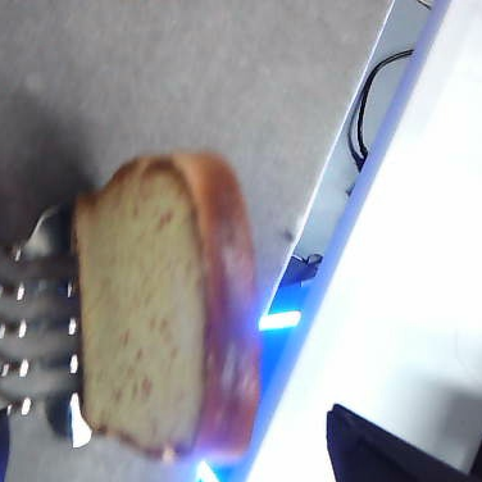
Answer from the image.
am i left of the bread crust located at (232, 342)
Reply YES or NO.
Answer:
YES.
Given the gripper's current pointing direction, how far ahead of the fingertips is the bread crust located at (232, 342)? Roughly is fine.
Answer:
Estimated 5 centimeters.
